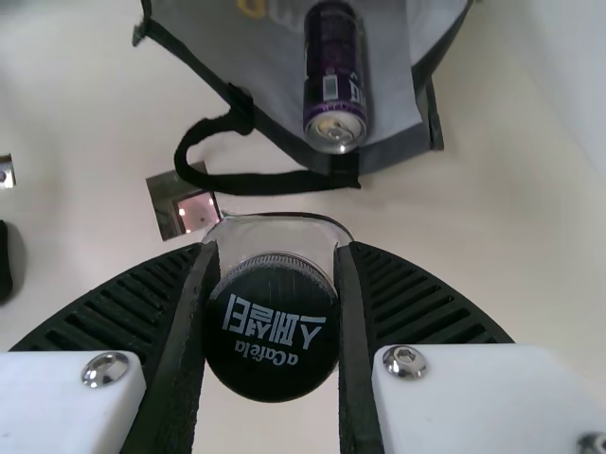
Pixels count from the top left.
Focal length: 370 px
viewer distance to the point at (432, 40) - 0.246 meters
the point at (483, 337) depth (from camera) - 0.075 meters
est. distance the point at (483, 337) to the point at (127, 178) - 0.371 meters
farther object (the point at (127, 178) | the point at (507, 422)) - the point at (127, 178)
